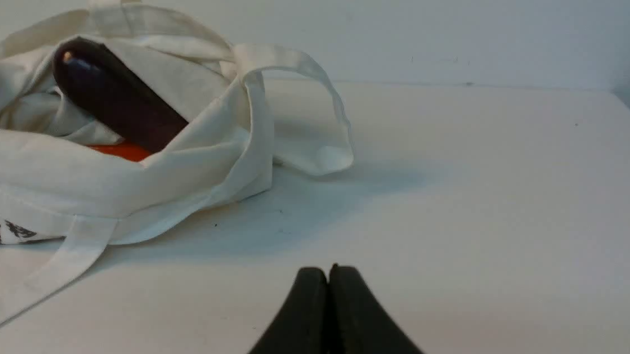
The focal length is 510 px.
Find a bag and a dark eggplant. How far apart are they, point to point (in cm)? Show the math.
Bag: pixel (33, 188), depth: about 31.4 cm
Dark eggplant: pixel (98, 81), depth: about 37.2 cm
Offset across the image: about 7.7 cm
Depth offset = 37.2 - 31.4 = 5.8 cm
Straight-line distance = sqrt(offset across the image^2 + depth offset^2) = sqrt(7.7^2 + 5.8^2) = 9.6 cm
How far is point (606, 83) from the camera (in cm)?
62.6
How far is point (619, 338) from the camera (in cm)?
30.2
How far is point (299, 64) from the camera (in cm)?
36.6
